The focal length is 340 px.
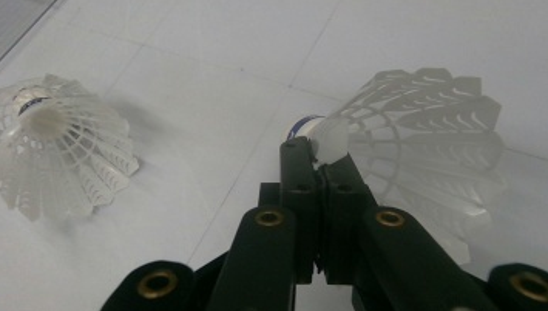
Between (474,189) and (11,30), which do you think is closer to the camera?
(474,189)

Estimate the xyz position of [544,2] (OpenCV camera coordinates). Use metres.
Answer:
(0.139, -0.079, 0.168)

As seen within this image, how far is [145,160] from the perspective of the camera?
193 mm

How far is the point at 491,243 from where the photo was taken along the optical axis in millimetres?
121

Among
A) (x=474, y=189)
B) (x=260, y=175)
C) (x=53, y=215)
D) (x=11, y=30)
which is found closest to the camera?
(x=474, y=189)

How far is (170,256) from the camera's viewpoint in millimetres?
163

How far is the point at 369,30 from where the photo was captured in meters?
0.19

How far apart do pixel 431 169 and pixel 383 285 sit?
7.9 cm

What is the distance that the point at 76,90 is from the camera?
17.7cm

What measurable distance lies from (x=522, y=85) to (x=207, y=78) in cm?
16.7

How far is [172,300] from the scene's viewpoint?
5.4cm

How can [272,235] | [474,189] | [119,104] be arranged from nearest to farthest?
[272,235] < [474,189] < [119,104]

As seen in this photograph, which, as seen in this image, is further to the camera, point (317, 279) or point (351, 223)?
point (317, 279)

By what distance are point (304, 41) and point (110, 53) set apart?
14.5cm

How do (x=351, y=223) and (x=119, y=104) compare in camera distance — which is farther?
(x=119, y=104)

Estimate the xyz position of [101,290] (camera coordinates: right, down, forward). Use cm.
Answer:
(-8.4, 6.6, 16.5)

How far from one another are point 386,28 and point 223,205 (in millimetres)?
132

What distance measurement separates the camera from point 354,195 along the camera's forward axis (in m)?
0.08

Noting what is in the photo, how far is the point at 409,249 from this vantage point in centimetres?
6.2

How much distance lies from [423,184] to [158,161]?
0.452 ft

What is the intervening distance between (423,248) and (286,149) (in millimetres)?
55

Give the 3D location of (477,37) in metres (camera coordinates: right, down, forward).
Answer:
(0.105, -0.061, 0.169)

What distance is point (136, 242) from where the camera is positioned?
6.73 inches
